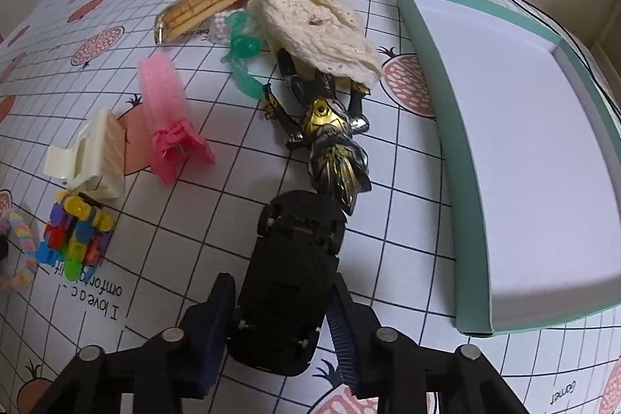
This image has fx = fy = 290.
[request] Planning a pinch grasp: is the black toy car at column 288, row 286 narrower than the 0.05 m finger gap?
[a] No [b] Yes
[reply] [b] Yes
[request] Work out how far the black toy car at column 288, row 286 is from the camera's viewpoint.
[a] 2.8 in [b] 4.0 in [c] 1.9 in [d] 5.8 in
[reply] [b] 4.0 in
